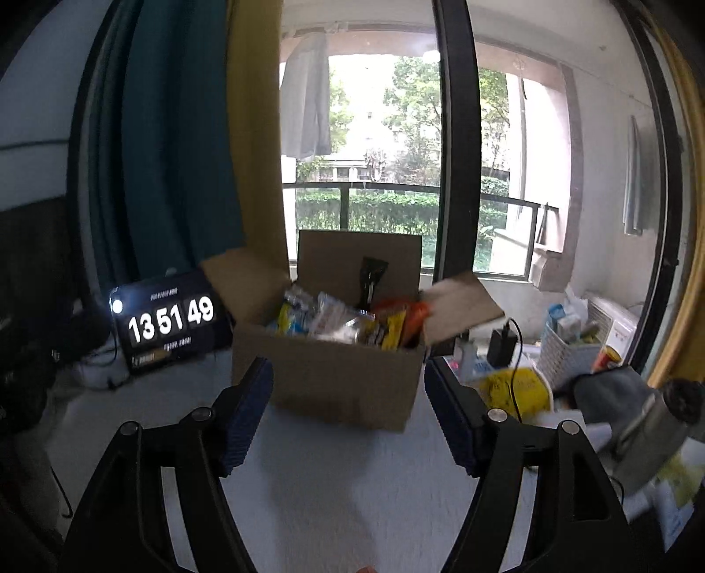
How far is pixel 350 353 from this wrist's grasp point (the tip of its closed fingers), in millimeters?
199

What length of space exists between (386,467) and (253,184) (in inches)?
20.14

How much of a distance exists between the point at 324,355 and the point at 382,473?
0.164 meters

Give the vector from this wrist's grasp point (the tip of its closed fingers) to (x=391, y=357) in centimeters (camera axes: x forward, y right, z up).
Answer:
(18.7, 5.0, -4.5)

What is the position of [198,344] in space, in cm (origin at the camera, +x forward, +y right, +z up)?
(46.8, -29.3, -10.9)

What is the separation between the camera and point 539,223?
5.754 feet

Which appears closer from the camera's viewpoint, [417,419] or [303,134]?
[417,419]

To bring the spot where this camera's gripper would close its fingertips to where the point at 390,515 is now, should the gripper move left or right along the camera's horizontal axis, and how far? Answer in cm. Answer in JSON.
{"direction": "right", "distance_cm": 4.3}

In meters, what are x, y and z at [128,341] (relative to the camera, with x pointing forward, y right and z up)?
(0.384, -0.416, -0.100)

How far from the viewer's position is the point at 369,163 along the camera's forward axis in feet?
5.916

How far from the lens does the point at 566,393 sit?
0.325m

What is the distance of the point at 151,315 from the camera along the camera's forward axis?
42.3 cm

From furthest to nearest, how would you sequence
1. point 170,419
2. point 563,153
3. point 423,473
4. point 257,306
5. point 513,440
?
point 563,153 → point 257,306 → point 170,419 → point 423,473 → point 513,440

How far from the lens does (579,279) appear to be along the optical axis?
1.602 metres

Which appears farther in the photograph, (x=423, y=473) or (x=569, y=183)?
(x=569, y=183)

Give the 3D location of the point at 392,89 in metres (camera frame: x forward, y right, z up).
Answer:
(1.569, 0.322, 1.452)

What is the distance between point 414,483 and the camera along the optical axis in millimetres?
246

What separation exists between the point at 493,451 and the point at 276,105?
54.5cm

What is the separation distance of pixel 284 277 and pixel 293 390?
269mm

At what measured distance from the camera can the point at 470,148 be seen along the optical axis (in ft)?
1.438

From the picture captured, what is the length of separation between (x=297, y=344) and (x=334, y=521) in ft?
0.725

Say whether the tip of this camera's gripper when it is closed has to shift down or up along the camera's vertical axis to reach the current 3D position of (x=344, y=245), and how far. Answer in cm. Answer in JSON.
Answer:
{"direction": "up", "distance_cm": 12.6}

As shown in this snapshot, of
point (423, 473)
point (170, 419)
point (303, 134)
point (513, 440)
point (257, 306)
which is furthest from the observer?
point (303, 134)

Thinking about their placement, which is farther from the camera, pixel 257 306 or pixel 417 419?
pixel 257 306

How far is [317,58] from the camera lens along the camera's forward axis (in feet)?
3.199

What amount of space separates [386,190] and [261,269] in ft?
5.159

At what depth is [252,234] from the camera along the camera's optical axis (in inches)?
20.39
